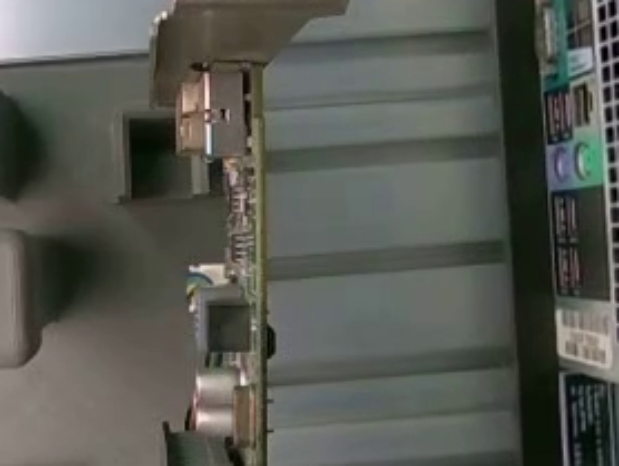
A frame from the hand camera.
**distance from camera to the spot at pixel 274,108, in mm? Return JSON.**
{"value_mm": 331}

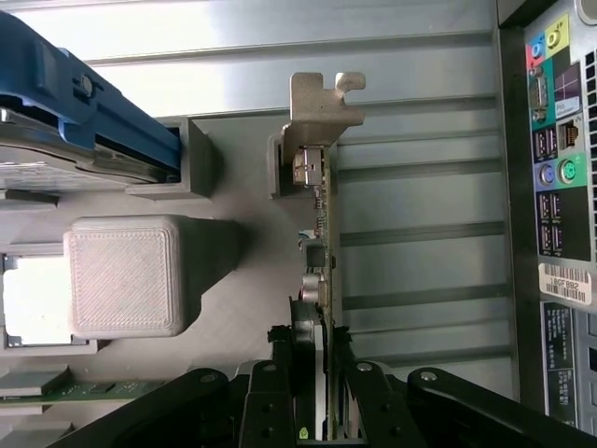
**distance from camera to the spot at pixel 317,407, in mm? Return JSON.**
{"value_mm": 134}

